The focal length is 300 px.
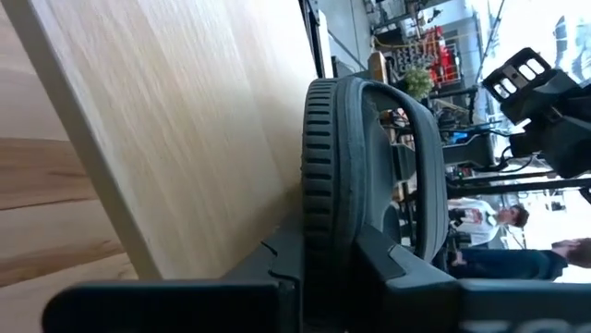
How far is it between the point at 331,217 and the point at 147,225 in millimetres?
59

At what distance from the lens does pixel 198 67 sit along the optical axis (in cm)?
12.6

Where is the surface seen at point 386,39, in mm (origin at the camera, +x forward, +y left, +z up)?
(5215, -1560, 2272)

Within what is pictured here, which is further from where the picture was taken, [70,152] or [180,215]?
[70,152]

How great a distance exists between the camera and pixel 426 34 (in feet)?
16.072

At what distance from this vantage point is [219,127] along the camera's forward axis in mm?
134

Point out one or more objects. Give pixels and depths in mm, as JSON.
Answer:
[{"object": "plank", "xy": [186, 111], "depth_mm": 117}]

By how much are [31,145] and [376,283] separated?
23.4 cm

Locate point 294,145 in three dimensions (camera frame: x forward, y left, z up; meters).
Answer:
(0.198, 0.002, 0.015)

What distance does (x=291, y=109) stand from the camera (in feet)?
0.660

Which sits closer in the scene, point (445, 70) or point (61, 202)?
point (61, 202)

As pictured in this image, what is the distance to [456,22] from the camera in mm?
4660

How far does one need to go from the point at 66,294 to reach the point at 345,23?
4587 mm

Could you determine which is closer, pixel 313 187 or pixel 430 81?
pixel 313 187

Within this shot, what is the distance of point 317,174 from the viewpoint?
0.286 ft

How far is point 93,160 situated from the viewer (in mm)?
87

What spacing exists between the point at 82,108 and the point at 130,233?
39 millimetres

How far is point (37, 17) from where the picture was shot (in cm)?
7.7
